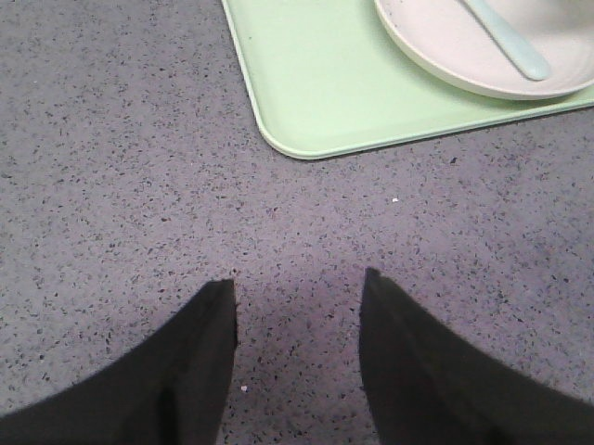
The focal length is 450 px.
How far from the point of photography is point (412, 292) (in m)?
0.264

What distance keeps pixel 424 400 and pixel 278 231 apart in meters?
0.202

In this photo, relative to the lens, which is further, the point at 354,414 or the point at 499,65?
the point at 499,65

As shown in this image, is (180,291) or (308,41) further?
(308,41)

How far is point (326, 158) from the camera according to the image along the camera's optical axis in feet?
0.987

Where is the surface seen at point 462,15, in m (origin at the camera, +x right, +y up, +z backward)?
(0.130, 0.148, -0.363)

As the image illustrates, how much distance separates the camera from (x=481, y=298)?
0.266m

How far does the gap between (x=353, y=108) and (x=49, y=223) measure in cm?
20.5

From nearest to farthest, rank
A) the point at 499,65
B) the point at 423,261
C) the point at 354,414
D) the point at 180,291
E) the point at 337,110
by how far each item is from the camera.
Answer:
1. the point at 354,414
2. the point at 180,291
3. the point at 423,261
4. the point at 337,110
5. the point at 499,65

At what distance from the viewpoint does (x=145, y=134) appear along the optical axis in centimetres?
29.7

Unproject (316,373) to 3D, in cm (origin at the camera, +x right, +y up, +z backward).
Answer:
(1.0, -9.0, -24.0)

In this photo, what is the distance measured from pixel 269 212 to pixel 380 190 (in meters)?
0.074

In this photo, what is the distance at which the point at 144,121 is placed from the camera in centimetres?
30.2

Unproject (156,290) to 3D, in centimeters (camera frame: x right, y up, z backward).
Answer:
(-7.8, -4.9, -25.2)

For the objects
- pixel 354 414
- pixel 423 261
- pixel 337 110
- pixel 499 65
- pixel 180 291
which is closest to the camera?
pixel 354 414

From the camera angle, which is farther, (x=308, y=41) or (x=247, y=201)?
(x=308, y=41)

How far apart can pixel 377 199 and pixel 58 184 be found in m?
0.196

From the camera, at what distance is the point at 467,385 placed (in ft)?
0.225

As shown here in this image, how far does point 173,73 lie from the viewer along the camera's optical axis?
1.057 ft

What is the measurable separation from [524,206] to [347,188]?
11.5 cm

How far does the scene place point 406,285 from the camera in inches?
10.45

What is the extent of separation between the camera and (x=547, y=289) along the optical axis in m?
0.272

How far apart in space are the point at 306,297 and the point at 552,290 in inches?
5.76
